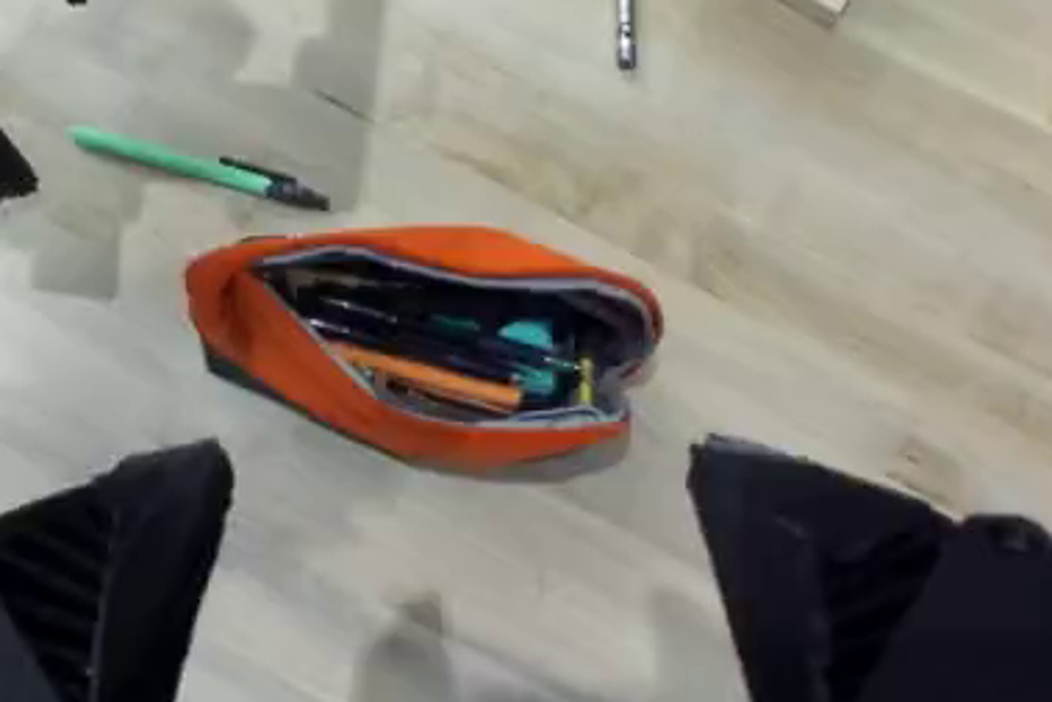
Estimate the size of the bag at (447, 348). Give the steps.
Physical size ≈ 21.7 cm
Endpoints: (206, 348), (653, 348)
Apparent size = 653 − 206 = 447 px
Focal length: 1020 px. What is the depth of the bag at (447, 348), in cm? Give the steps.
Depth = focal length × physical size / apparent size = 1020 × 21.7 / 447 = 49.5 cm
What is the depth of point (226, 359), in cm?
51.2
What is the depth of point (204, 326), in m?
0.491
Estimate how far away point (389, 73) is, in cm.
57.2
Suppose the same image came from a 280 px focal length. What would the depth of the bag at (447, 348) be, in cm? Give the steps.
Depth = focal length × physical size / apparent size = 280 × 21.7 / 447 = 13.6 cm
